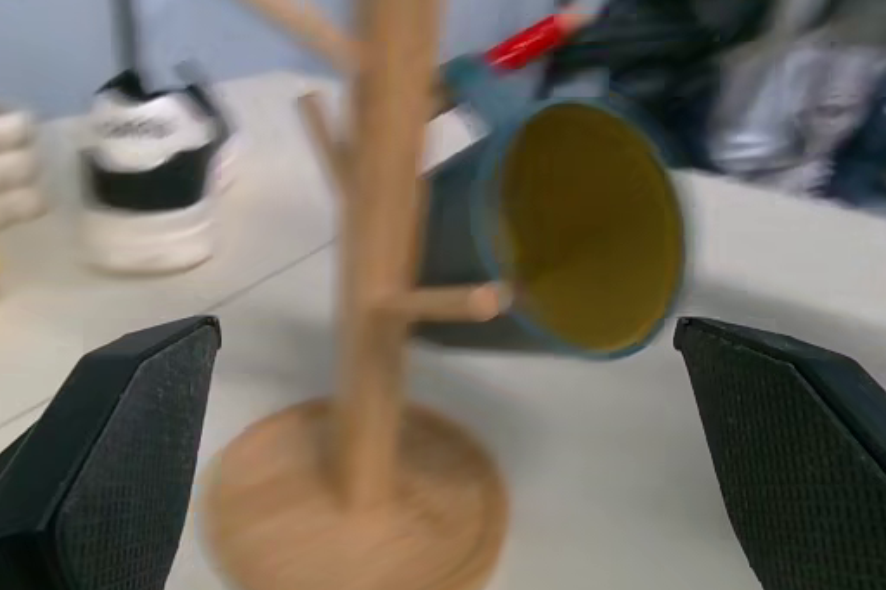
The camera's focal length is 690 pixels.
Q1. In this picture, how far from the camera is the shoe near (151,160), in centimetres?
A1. 42.0 centimetres

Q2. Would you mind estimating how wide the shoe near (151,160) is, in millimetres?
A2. 83 millimetres

